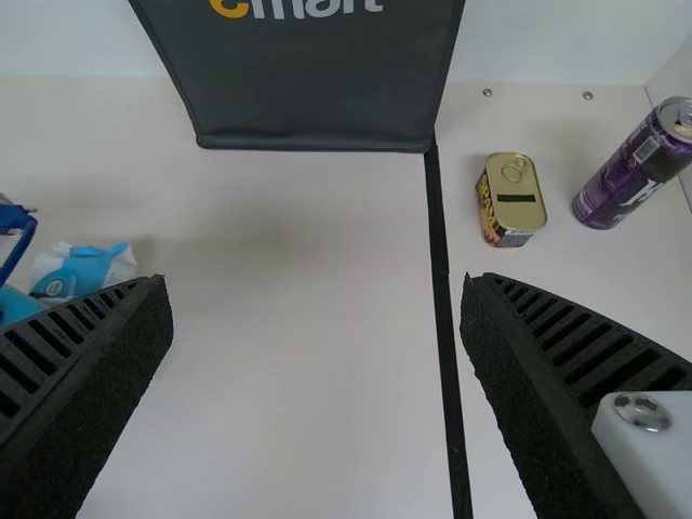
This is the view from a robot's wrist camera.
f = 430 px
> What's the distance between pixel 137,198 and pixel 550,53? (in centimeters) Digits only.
57
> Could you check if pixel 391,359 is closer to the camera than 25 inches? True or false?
true
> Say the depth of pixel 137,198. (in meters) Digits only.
0.51
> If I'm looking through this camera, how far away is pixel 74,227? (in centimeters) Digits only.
50
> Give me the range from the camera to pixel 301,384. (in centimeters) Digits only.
42
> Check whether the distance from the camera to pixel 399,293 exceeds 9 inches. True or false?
true
